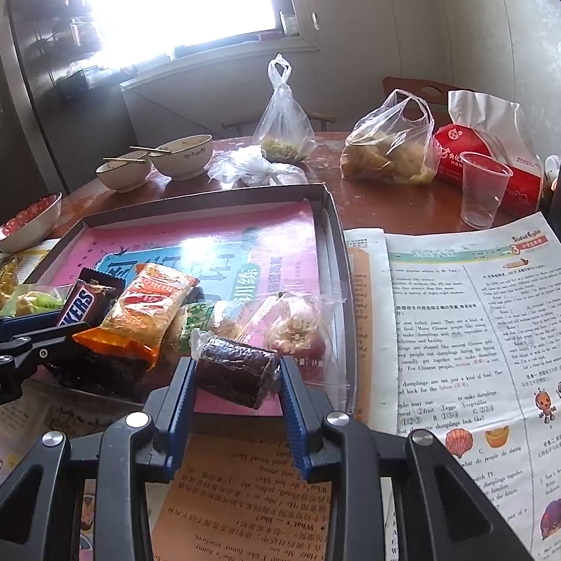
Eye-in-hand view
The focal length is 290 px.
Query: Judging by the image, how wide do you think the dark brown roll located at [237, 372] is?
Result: 3.2 cm
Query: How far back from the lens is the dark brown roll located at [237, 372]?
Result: 10.9 cm
